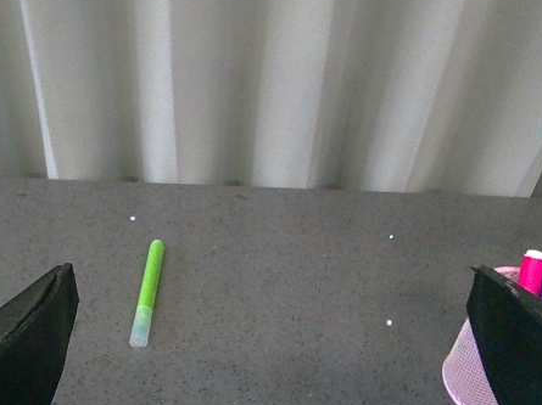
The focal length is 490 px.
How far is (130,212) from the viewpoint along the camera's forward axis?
1.928 ft

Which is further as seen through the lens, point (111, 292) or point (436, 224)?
point (436, 224)

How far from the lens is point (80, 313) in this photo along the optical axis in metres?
0.45

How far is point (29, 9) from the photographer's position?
492 mm

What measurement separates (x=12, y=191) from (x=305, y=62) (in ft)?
1.32

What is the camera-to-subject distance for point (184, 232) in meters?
0.56

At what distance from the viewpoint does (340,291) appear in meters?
0.51

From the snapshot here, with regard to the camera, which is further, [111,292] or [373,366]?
[111,292]

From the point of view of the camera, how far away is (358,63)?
2.053 feet

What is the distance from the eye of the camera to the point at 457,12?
0.54m

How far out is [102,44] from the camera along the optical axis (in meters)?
0.56

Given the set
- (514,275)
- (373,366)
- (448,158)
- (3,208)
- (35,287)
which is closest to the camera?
(35,287)

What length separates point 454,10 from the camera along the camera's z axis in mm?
534

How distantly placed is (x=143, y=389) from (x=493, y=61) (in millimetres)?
559

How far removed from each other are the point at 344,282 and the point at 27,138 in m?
0.46

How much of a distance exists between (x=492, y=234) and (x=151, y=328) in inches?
16.93

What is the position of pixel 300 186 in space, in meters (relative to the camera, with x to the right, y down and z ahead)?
(0.038, -0.022, 0.669)

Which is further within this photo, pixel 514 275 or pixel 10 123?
pixel 10 123

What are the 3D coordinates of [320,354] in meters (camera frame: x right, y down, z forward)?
(0.043, 0.135, 0.442)

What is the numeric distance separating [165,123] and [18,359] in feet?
1.76

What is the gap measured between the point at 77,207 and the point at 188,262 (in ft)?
0.56

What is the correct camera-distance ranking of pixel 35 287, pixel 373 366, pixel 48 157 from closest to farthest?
1. pixel 35 287
2. pixel 373 366
3. pixel 48 157

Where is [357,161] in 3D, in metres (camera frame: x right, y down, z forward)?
(0.120, -0.059, 0.699)
